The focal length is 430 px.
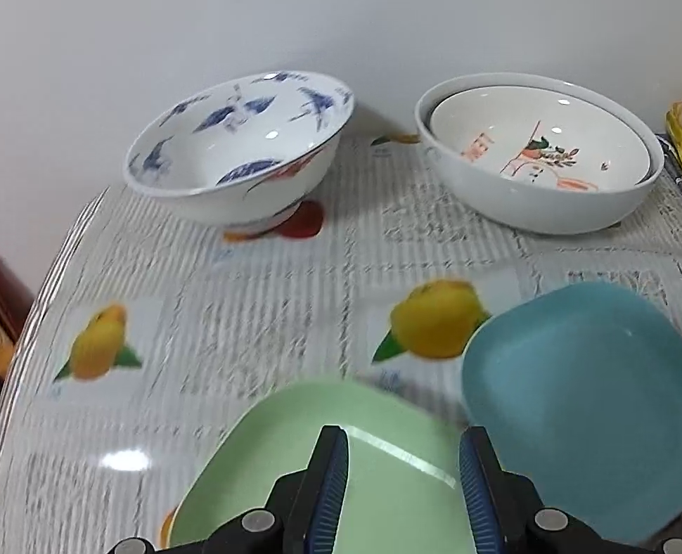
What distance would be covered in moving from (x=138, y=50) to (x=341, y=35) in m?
0.198

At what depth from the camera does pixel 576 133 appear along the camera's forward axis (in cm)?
34.0

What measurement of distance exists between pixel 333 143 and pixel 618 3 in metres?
0.314

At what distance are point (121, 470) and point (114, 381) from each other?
66mm

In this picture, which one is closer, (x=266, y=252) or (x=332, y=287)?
(x=332, y=287)

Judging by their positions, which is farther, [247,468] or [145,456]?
[145,456]

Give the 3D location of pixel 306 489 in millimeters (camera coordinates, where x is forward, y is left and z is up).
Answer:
(82, 8, -44)

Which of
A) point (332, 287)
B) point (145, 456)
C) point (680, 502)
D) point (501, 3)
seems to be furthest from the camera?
point (501, 3)

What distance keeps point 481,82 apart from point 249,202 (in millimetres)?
240

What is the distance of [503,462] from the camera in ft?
0.626

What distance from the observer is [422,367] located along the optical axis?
0.238 meters

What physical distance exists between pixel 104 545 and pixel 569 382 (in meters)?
0.290

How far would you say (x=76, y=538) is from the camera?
0.194 meters

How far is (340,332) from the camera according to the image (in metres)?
0.261

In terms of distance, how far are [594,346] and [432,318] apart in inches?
3.98

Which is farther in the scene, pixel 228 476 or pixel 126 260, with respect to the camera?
pixel 126 260

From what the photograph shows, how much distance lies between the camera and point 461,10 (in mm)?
329

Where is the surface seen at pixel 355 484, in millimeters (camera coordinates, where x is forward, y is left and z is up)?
(191, -5, -99)

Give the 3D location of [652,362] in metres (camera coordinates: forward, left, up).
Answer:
(0.206, -0.185, -0.047)

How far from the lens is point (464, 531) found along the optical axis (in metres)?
0.165

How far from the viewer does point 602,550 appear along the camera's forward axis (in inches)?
2.17

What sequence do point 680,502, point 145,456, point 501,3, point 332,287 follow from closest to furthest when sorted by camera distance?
point 680,502, point 145,456, point 332,287, point 501,3

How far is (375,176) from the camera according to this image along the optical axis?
374 mm
